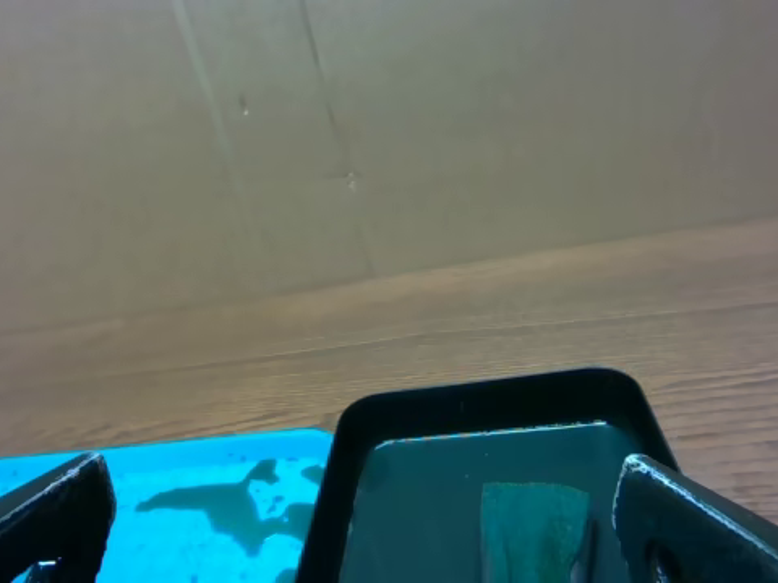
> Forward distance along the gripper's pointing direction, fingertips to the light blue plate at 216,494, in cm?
Around 20.7 cm forward.
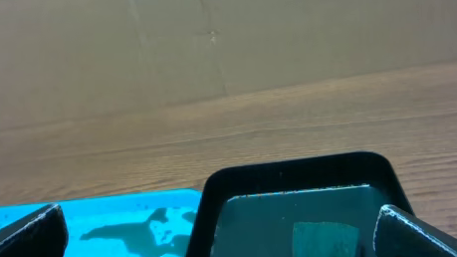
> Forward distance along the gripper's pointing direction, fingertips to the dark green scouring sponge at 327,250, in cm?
Around 11.0 cm forward.
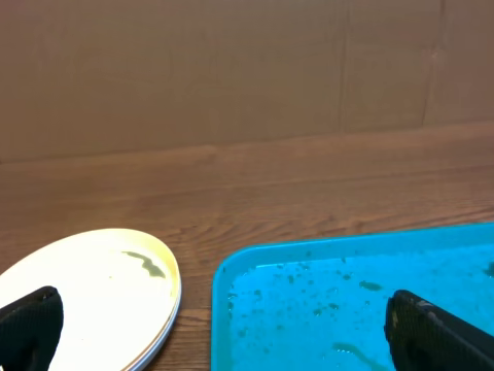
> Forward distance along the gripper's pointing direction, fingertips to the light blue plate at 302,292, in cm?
Around 15.8 cm forward.
